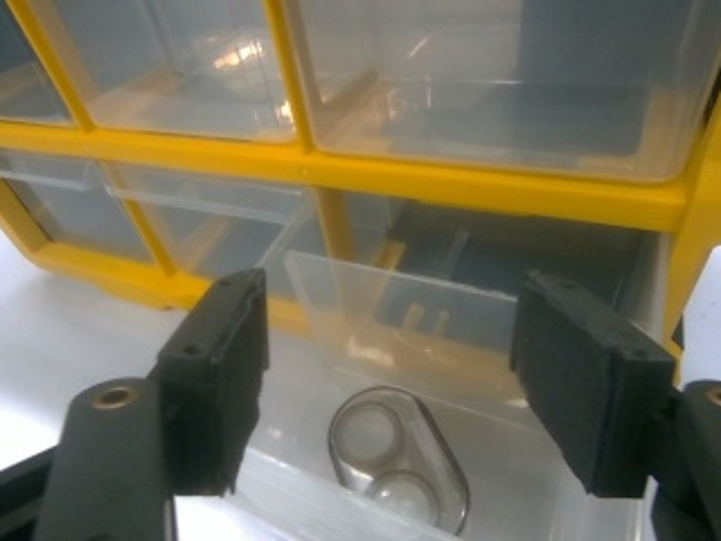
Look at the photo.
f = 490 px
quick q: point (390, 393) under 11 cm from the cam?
No.
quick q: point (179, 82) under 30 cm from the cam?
Yes.
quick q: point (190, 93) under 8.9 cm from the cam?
No.
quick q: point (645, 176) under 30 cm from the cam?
Yes.
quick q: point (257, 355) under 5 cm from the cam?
No.
